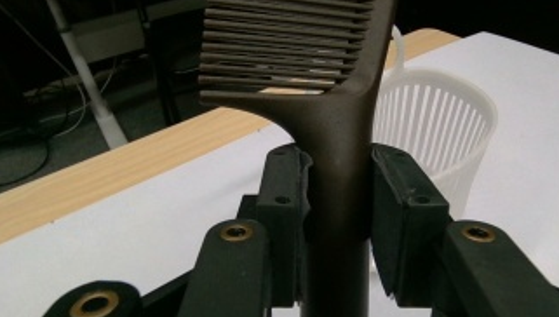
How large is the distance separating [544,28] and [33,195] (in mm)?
1328

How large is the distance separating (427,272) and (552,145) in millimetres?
355

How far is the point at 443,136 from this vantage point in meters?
0.28

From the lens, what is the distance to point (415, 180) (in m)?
0.09

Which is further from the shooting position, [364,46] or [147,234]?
[147,234]

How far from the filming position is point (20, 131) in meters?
1.63

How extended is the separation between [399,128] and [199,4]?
1.36 m

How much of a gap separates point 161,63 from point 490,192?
3.295 feet

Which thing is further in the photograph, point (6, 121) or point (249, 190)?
point (6, 121)

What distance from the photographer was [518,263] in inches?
2.40

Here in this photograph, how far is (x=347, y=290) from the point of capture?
98 mm

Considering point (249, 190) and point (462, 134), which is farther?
point (249, 190)

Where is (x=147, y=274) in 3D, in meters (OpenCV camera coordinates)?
(-0.093, 0.083, 0.273)

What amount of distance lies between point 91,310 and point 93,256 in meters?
0.26

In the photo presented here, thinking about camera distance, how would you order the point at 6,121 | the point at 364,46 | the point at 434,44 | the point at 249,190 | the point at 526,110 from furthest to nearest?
the point at 6,121
the point at 434,44
the point at 526,110
the point at 249,190
the point at 364,46

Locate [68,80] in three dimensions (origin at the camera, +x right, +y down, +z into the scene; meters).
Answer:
(-0.952, -0.350, 1.811)

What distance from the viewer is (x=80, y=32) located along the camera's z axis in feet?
4.74

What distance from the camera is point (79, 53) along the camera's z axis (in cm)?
145.3

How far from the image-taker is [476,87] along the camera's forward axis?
251mm

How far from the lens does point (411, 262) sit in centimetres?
7.8

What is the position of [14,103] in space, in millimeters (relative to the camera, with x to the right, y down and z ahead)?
(-923, -190, 1406)

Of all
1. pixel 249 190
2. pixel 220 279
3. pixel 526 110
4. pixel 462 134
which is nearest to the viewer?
pixel 220 279

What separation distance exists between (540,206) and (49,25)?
182.8 centimetres
